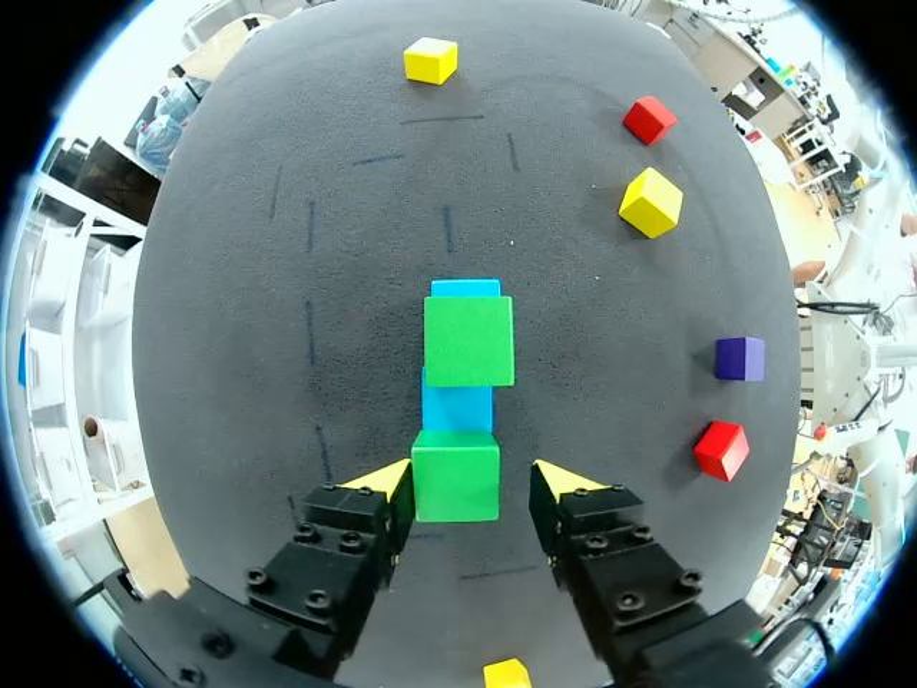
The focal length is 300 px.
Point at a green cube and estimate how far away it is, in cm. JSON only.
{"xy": [466, 330], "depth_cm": 10.0}
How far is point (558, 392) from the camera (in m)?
0.160
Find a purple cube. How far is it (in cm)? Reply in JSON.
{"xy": [731, 351], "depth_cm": 15.5}
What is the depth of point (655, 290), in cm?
16.8
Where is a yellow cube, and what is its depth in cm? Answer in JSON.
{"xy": [651, 207], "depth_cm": 14.3}
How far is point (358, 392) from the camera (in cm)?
15.3
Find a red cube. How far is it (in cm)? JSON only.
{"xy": [648, 121], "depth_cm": 15.2}
